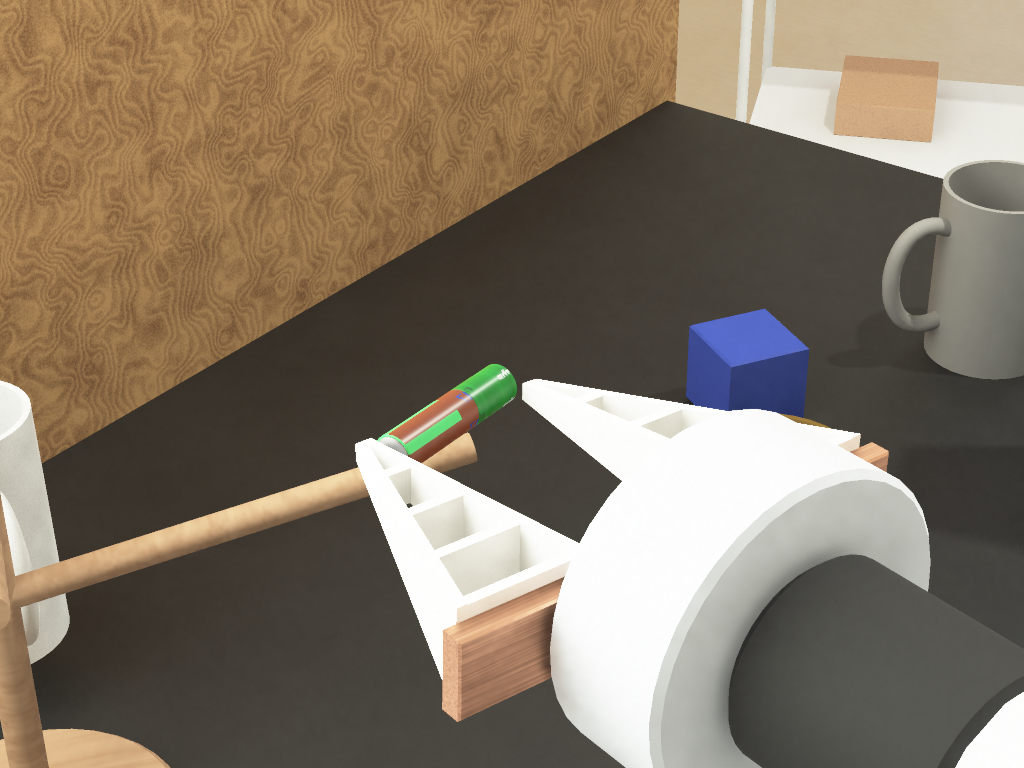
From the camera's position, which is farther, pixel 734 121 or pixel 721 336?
pixel 734 121

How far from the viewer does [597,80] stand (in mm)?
1382

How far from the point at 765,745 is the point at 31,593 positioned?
43.9 centimetres

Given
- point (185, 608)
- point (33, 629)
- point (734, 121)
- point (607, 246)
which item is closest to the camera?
point (33, 629)

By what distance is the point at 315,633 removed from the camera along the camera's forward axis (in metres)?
0.929

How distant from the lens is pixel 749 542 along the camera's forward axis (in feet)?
1.177

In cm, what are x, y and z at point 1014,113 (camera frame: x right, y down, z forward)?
(55.8, -30.0, 215.5)

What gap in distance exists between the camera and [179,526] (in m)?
0.751

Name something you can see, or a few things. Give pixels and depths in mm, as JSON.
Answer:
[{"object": "battery", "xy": [452, 414], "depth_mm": 458}, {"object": "block", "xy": [747, 365], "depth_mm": 1048}]

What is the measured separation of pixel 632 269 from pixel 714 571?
0.890 metres

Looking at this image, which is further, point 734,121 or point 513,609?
point 734,121

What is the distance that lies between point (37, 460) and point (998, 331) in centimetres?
55.3

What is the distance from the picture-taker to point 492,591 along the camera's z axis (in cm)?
37.9

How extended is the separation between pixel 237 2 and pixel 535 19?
28.8cm

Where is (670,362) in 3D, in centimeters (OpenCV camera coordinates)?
(9.3, -1.3, 114.1)

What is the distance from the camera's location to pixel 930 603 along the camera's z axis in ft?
1.188

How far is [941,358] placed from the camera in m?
1.133

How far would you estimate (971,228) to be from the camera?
1.081 meters
